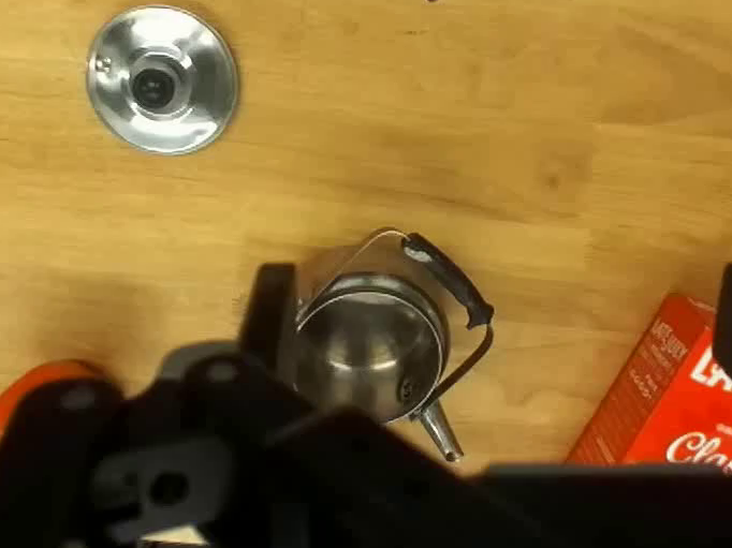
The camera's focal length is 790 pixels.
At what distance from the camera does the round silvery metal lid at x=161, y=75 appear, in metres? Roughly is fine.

About 0.48 metres from the camera.

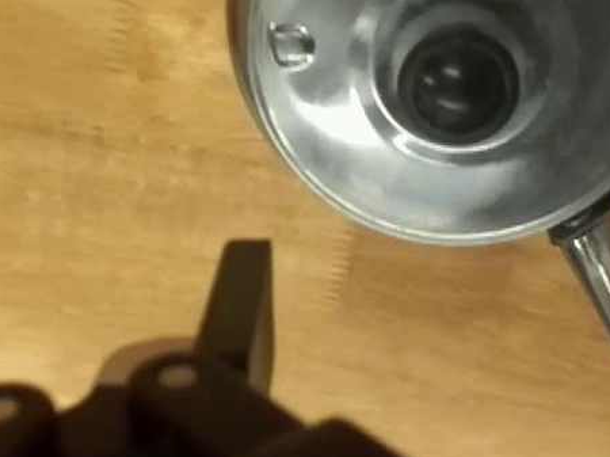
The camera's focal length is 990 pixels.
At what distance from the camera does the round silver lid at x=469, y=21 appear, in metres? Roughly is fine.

About 0.21 metres from the camera.

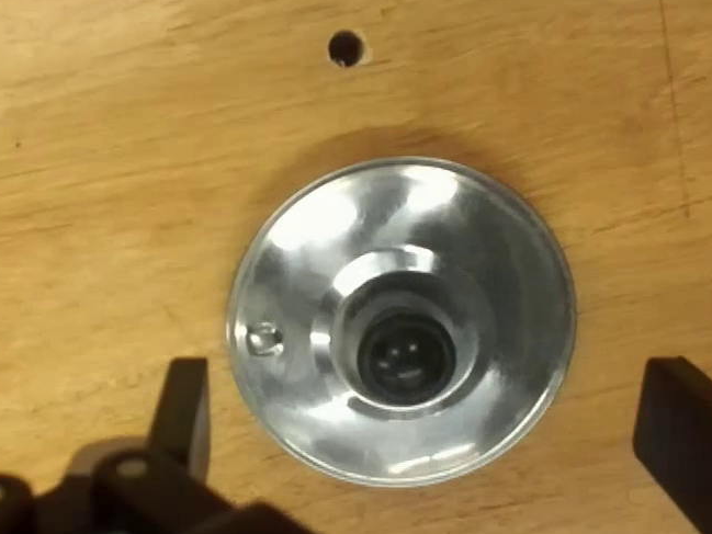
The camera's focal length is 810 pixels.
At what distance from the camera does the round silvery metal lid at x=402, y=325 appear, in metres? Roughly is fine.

About 0.21 metres from the camera.

